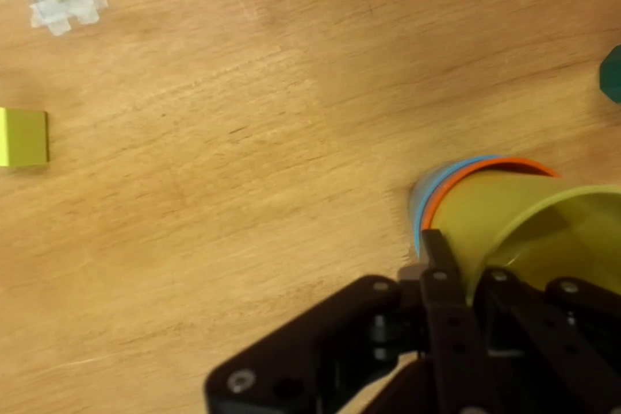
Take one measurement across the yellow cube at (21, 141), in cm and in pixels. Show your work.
Real size: about 3.3 cm
Opposite edges: (21, 110), (21, 165)
Apparent size = 165 - 110 = 55 px
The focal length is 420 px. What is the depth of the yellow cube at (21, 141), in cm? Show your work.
Depth = focal length * real size / apparent size = 420 * 3.3 / 55 = 25.2 cm
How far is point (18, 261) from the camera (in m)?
0.288
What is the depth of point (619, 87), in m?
0.269
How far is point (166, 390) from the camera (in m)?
0.311
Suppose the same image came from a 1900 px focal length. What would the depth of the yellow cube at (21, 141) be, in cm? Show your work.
Depth = focal length * real size / apparent size = 1900 * 3.3 / 55 = 114.0 cm
